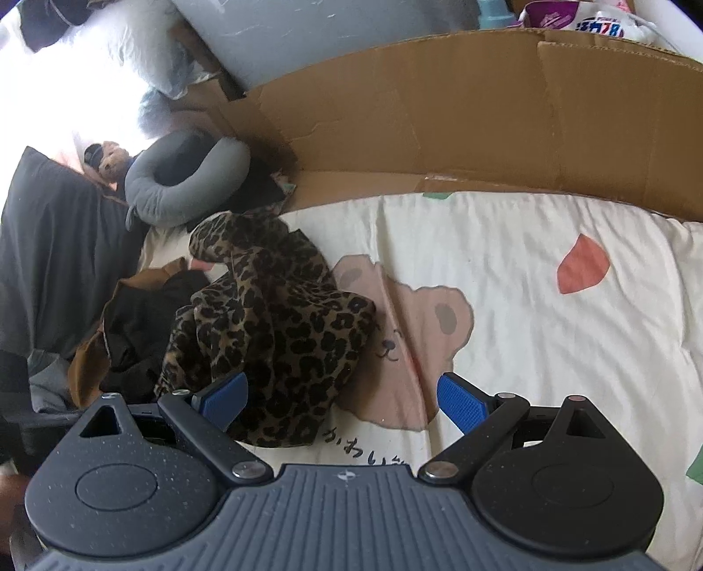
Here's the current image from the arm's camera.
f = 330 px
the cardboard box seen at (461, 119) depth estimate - 35.9 centimeters
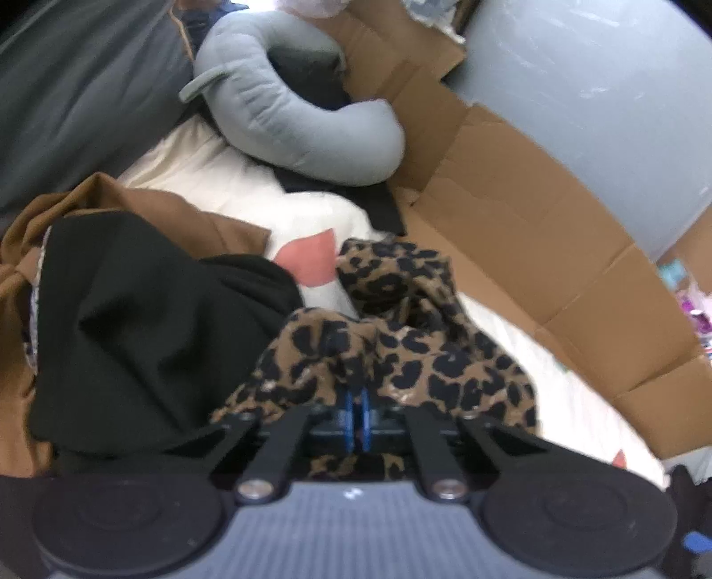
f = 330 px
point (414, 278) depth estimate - 26.2 centimeters
